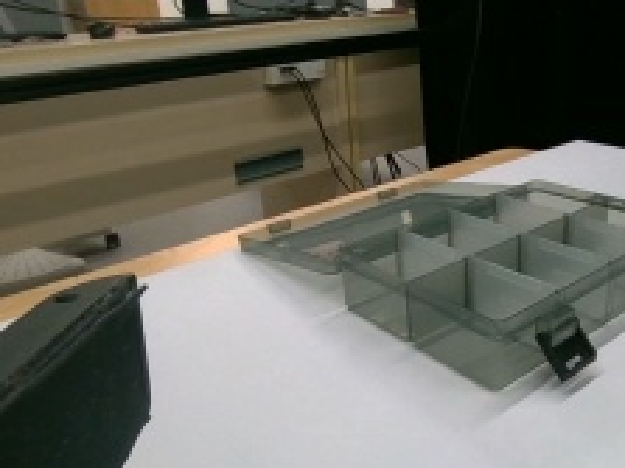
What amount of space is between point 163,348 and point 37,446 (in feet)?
1.004

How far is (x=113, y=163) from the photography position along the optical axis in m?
1.394

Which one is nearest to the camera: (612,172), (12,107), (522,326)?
(522,326)

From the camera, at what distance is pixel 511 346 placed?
0.935 ft

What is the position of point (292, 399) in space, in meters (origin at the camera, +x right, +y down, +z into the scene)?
(-0.009, 0.083, 0.303)

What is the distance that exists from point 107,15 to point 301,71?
2.574ft

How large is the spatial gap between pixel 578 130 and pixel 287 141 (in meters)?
0.718

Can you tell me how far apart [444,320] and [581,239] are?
13.9 centimetres

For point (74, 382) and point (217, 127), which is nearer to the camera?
point (74, 382)

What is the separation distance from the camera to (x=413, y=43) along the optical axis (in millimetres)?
1553

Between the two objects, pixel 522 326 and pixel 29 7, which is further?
pixel 29 7

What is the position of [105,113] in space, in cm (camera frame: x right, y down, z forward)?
(-43.6, -25.5, 135.2)

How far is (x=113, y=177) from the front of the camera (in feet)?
4.607

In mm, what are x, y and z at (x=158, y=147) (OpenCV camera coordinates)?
(-345, -196, 1431)

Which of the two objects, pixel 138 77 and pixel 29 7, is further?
pixel 29 7

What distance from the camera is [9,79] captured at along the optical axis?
1.067m

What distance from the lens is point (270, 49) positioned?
1.348 meters

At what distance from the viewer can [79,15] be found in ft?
6.250

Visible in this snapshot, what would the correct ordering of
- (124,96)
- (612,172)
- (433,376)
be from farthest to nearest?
(124,96) → (612,172) → (433,376)

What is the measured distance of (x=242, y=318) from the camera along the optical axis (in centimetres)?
38.8

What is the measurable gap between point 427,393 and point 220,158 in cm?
127.8

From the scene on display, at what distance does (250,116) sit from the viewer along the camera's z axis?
1517 mm

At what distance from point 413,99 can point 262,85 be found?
0.469m
